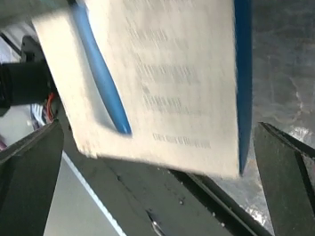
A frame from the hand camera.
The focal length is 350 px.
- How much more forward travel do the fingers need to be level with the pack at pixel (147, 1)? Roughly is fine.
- 2 in
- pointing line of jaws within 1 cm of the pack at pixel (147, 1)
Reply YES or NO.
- NO
